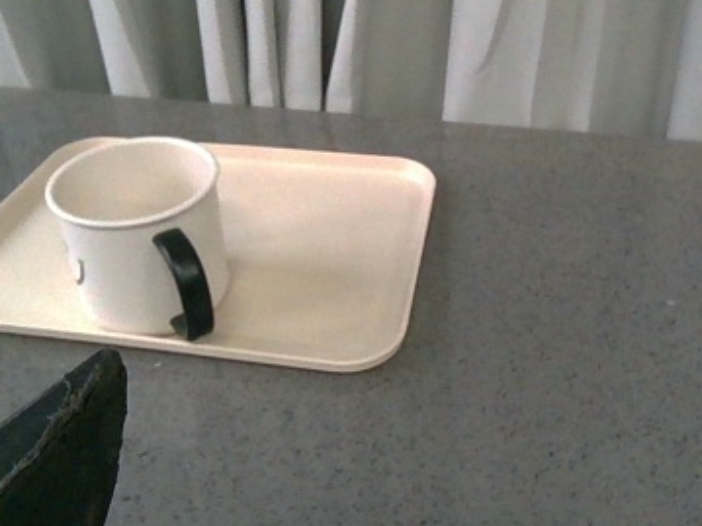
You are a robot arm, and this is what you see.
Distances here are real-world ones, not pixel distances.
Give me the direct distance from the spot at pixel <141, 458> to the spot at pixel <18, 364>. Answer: Approximately 0.109 m.
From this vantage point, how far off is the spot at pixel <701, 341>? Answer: Approximately 0.448 m.
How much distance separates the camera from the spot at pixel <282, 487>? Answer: Approximately 0.381 m.
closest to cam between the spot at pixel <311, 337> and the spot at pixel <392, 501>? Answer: The spot at pixel <392, 501>.
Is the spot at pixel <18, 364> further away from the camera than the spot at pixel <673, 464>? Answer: Yep.
